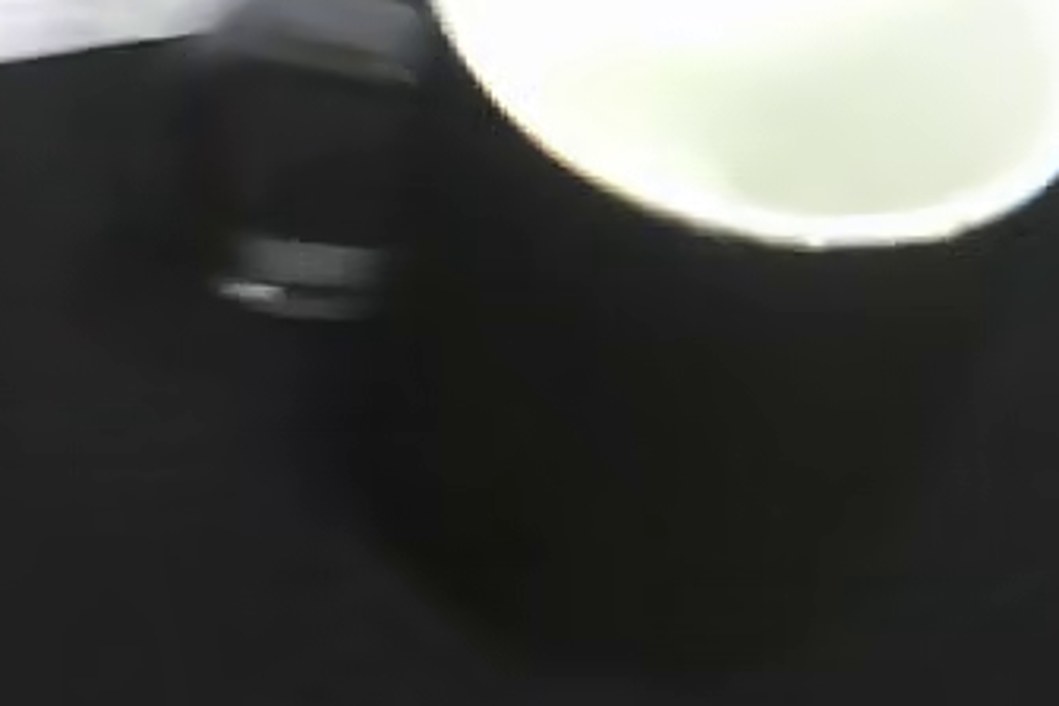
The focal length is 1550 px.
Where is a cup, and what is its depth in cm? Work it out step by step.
Pixel: (590, 348)
Edge pixels: (411, 198), (995, 276)
Size in pixels = sqrt((995 - 411)^2 + (276 - 198)^2) = 589 px
True size ≈ 7.1 cm
Depth = focal length * true size / size in pixels = 1550 * 7.1 / 589 = 18.7 cm
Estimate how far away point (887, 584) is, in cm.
23.7
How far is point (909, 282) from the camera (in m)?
0.17
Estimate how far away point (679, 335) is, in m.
0.17
